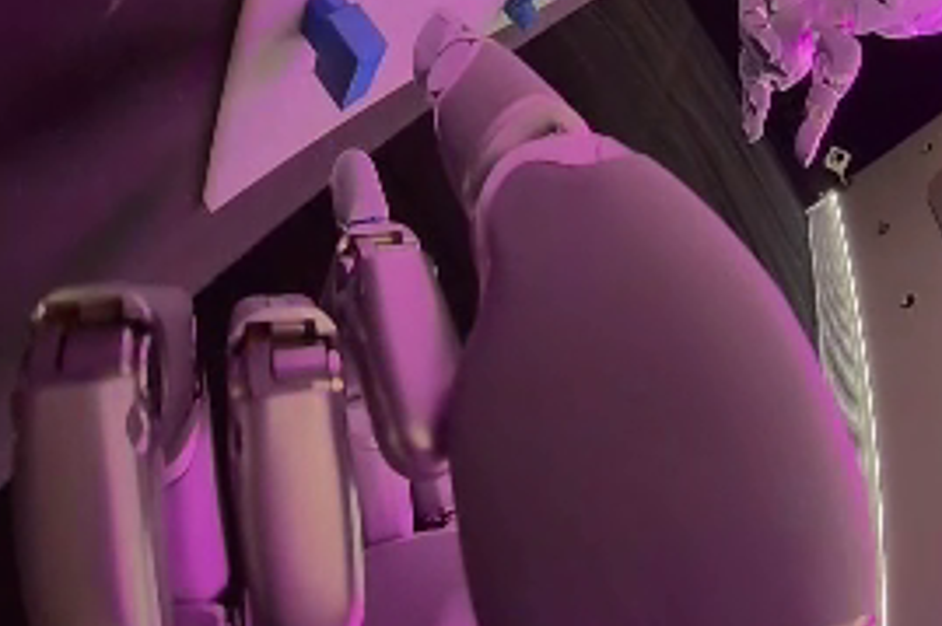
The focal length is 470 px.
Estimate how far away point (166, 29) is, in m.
0.096
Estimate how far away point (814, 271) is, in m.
2.244
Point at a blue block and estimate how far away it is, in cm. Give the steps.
Pixel: (348, 43)
Endpoints: (317, 60), (370, 20)
Apparent size = √((370 - 317)² + (60 - 20)²) = 66 px
Real size ≈ 1.9 cm
Depth = focal length × real size / apparent size = 470 × 1.9 / 66 = 13.5 cm
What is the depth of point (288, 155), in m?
0.209
